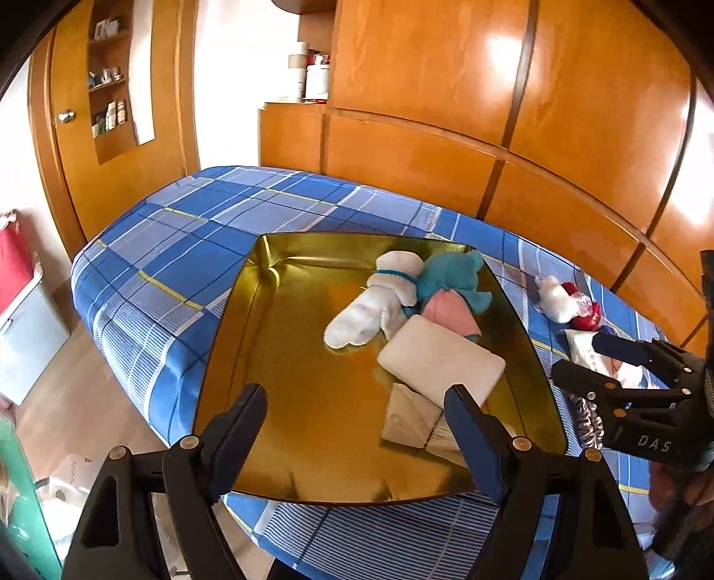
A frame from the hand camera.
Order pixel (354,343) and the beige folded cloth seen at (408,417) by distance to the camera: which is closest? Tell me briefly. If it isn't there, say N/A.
The beige folded cloth seen at (408,417) is closer.
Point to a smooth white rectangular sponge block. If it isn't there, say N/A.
(440,359)
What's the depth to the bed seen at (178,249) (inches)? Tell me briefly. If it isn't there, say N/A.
It's 13.6 in away.
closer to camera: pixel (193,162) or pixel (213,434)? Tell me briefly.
Pixel (213,434), I think.
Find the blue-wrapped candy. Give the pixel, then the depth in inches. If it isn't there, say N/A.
N/A
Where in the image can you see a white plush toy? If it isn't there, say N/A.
(379,294)
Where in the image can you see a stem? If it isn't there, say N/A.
N/A
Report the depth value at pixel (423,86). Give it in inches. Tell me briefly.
It's 14.8 in away.
